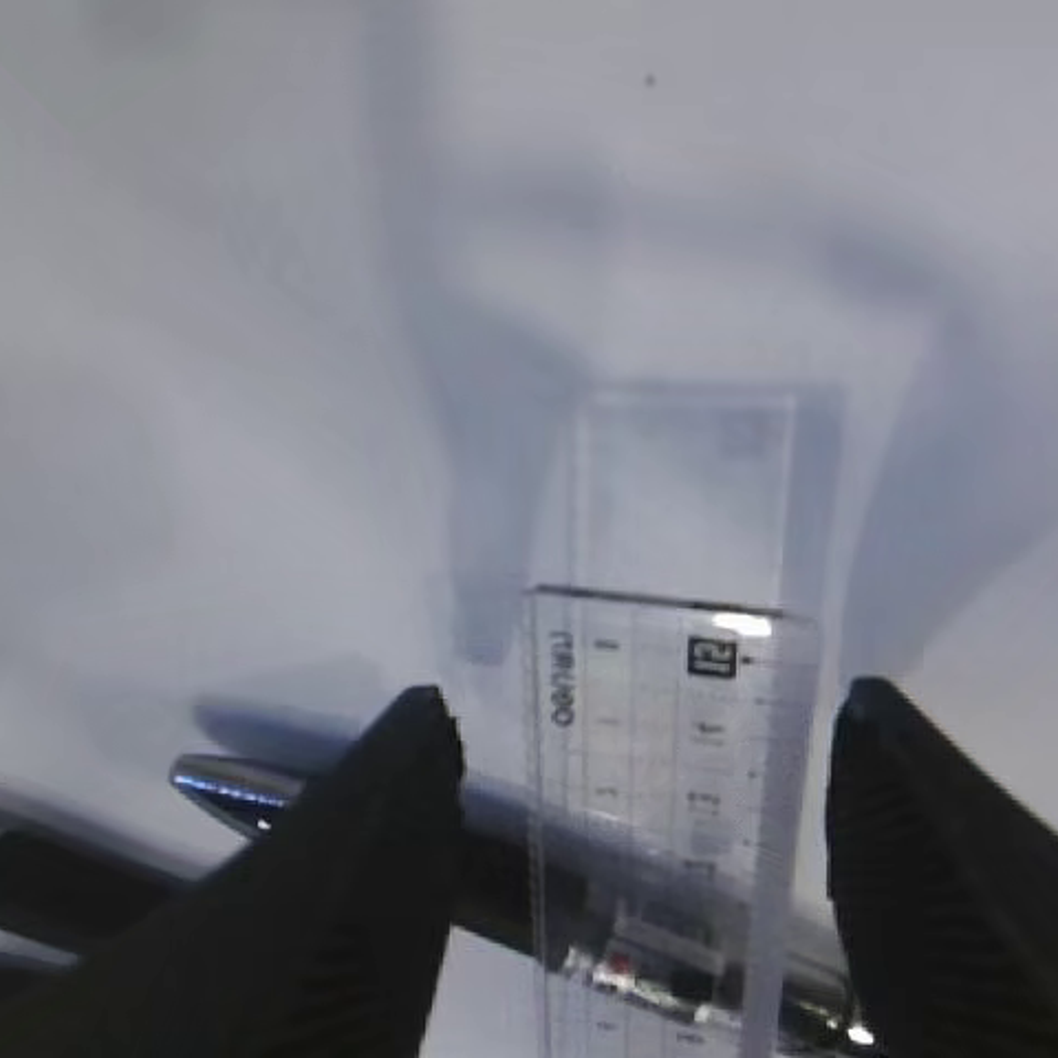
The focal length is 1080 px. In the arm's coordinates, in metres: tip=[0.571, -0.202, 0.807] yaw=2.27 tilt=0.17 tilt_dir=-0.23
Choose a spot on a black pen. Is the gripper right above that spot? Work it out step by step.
Black pen: at (501, 887)
Spot straight below the gripper: (635, 713)
Error right in the picture ≈ -0.017 m
Error up in the picture ≈ -0.029 m
Picture right, in the arm's axes = (cos(yaw), sin(yaw)) = (cos(2.27), sin(2.27)) = (-0.644, 0.765)
Picture up, in the arm's axes = (-sin(yaw), cos(yaw)) = (-0.765, -0.644)
Move = error right * picture right + error up * picture up = -0.017 * (-0.644, 0.765) + (-0.029) * (-0.765, -0.644) = (0.033, 0.006) m
Goal = tip + move = (0.571, -0.202) + (0.033, 0.006) = (0.604, -0.196) m
Distance to move = sqrt(0.033^2 + 0.006^2) = 0.034 m
Lined up (within 0.02 m)? 0.034 >= 0.02, so no
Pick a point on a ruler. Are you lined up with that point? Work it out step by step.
Ruler: at (662, 752)
Spot straight below the gripper: (635, 713)
Error right in the picture ≈ 0.003 m
Error up in the picture ≈ 0.002 m
Picture right, in the arm's axes = (cos(yaw), sin(yaw)) = (cos(2.27), sin(2.27)) = (-0.644, 0.765)
Picture up, in the arm's axes = (-sin(yaw), cos(yaw)) = (-0.765, -0.644)
Move = error right * picture right + error up * picture up = 0.003 * (-0.644, 0.765) + 0.002 * (-0.765, -0.644) = (-0.003, 0.001) m
Goal = tip + move = (0.571, -0.202) + (-0.003, 0.001) = (0.568, -0.201) m
Distance to move = sqrt((-0.003)^2 + 0.001^2) = 0.003 m
Lined up (within 0.02 m)? 0.003 < 0.02, so yes
